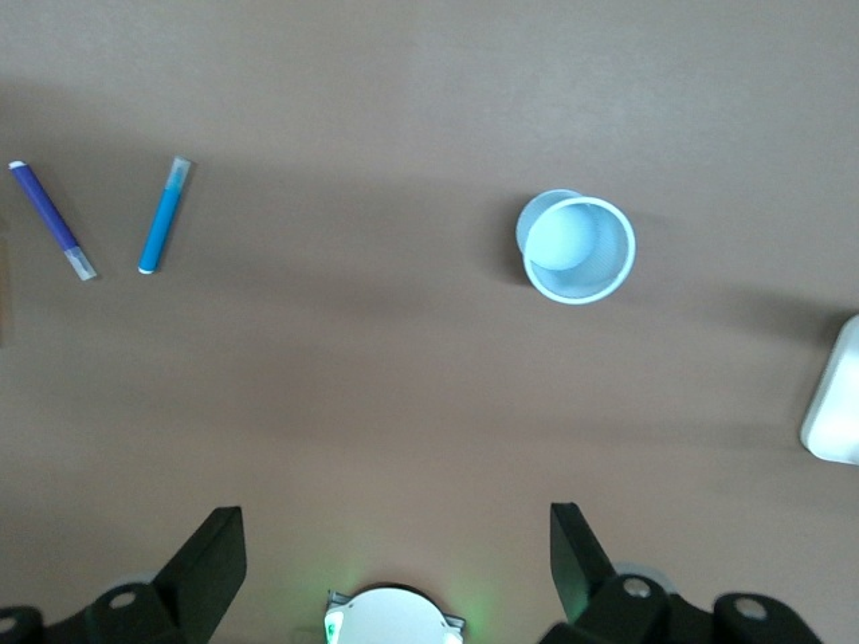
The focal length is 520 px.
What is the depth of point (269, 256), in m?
0.548
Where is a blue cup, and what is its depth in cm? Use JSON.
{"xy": [573, 238], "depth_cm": 51.1}
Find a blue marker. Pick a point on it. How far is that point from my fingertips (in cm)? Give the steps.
Where the fingertips would meet: at (398, 513), depth: about 16.4 cm
Blue marker: at (168, 204), depth: about 53.0 cm
Ahead = object depth - fingertip depth = 53.0 - 16.4 = 36.6 cm
Right of the fingertips: about -26.0 cm
Down from the fingertips: about -18.2 cm
Straight-line distance = sqrt(ahead^2 + right^2 + down^2) = sqrt(36.6^2 + (-26.0)^2 + (-18.2)^2) = 48.4 cm
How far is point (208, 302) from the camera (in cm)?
57.1
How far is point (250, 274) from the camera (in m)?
0.557
